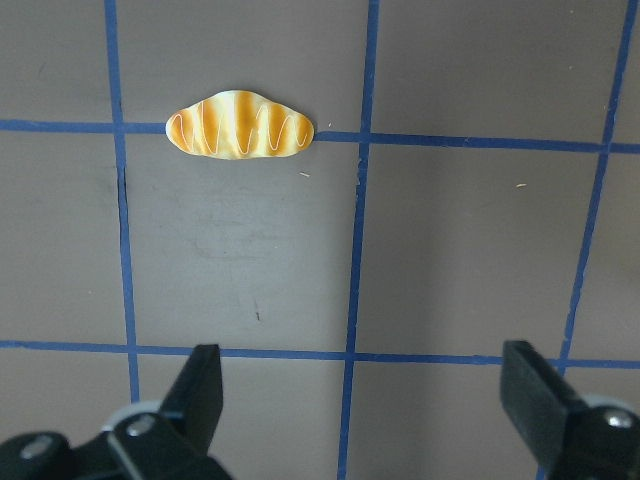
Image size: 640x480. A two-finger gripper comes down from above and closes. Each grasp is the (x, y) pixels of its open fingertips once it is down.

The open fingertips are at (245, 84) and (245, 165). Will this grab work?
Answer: Yes

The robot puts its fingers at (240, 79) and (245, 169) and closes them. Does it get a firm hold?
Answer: Yes

